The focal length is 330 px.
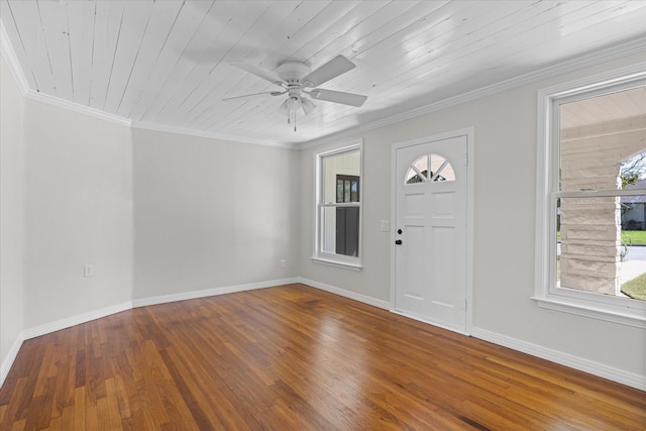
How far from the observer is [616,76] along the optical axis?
2396 millimetres

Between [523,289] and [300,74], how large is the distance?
262cm

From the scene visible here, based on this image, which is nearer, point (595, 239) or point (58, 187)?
point (595, 239)

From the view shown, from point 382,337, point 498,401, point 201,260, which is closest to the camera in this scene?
point 498,401

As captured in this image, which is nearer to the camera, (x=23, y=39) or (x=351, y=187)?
(x=23, y=39)

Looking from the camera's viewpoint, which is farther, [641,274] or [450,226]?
[450,226]

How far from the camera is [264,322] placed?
12.1 feet

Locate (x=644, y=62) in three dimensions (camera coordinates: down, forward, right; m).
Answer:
(-1.05, 2.27, 2.20)

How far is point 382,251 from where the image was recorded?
427 cm

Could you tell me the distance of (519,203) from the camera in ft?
9.61

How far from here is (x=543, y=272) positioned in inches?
109

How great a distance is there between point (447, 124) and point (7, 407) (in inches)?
164

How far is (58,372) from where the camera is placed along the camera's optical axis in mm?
2520

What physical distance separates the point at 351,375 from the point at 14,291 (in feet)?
9.75

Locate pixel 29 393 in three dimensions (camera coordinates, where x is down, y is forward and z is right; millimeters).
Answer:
(1194, 2236, -1970)

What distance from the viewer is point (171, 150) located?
4.52 metres

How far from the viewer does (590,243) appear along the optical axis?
261 cm

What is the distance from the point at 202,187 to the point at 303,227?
1.79 metres

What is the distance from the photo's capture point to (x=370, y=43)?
7.59ft

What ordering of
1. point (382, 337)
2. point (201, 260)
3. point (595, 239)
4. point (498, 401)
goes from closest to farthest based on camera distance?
point (498, 401) < point (595, 239) < point (382, 337) < point (201, 260)

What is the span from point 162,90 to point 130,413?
2681 millimetres

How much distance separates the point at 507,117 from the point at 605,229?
120 cm

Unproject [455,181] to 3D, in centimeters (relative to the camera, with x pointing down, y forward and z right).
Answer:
(-35, 343, 137)
